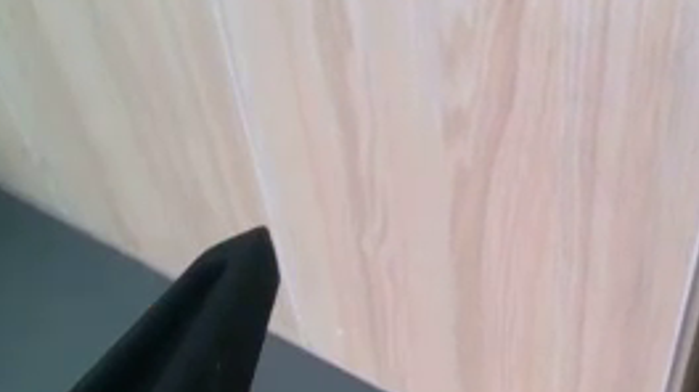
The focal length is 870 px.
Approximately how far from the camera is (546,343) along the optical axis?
0.76 metres

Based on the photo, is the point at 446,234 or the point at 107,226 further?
the point at 107,226

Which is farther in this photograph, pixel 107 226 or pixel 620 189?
pixel 107 226

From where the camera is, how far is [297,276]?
0.94 metres

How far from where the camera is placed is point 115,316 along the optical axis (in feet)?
4.04

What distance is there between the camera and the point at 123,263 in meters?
1.31

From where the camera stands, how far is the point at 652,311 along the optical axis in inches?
25.69

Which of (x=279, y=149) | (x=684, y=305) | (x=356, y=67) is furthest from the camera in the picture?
(x=279, y=149)

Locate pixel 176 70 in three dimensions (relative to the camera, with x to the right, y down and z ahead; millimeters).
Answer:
(-152, -112, 855)

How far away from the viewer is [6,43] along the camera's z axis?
103.4 centimetres

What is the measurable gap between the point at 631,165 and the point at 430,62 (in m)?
0.17

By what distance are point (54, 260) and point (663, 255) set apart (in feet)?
3.17

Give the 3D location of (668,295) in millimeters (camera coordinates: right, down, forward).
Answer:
(245, 76, 633)

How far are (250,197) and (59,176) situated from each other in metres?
0.36

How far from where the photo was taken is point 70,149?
3.608ft

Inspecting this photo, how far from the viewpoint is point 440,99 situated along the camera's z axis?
660 millimetres

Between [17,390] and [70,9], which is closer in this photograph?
[70,9]

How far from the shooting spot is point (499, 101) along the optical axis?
0.62 metres

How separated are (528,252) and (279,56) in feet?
0.85

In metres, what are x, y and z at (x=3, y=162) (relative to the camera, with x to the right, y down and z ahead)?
(-0.440, -0.037, 1.253)

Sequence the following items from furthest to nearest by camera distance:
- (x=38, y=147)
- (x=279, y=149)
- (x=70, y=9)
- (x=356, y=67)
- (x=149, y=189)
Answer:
(x=38, y=147), (x=149, y=189), (x=70, y=9), (x=279, y=149), (x=356, y=67)

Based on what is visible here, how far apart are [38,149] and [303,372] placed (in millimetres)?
419

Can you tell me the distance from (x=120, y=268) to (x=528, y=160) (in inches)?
31.84
